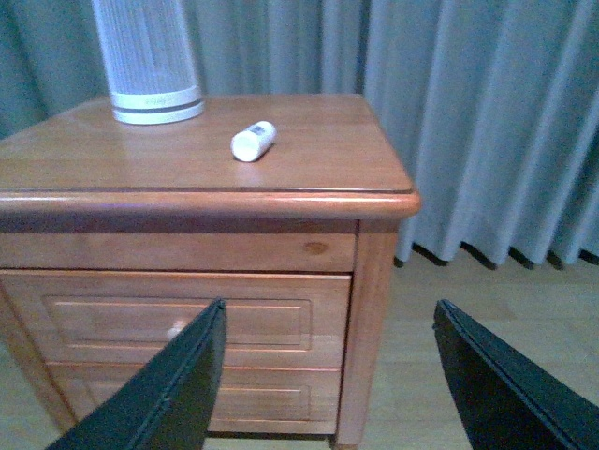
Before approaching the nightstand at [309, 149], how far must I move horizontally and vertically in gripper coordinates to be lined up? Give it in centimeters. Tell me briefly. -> Shift 0.2 cm to the right and 6.1 cm down.
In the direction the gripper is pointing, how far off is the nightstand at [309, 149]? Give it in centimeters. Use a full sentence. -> Depth-wise, along the approach, the nightstand at [309, 149] lies in front of the fingers by 32.8 cm.
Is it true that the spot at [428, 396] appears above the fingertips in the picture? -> No.
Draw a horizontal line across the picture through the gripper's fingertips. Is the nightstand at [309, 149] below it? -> No.
